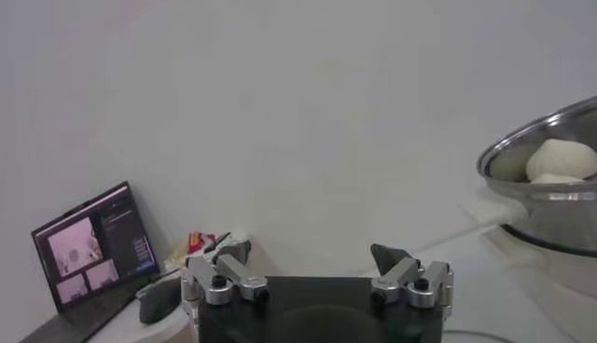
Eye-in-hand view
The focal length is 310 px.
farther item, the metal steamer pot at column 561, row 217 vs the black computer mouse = black computer mouse
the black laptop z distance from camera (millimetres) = 804
